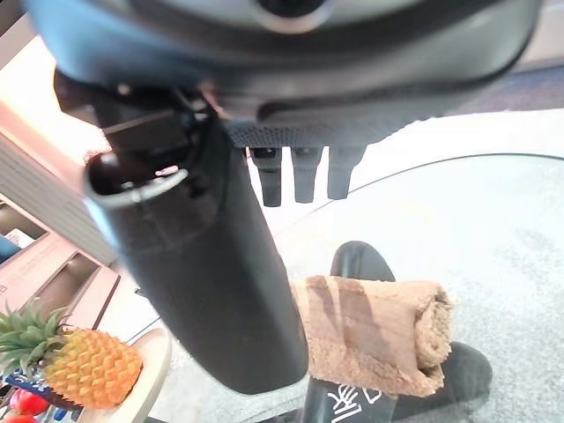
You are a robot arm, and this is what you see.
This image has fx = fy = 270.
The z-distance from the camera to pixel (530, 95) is 0.801 metres.
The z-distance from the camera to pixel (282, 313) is 0.087 metres.
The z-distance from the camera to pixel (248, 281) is 0.074 metres.
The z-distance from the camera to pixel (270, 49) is 0.047 metres.
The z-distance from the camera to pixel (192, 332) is 0.078 metres.
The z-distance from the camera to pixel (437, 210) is 0.748 metres.
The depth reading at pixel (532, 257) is 0.508 metres.
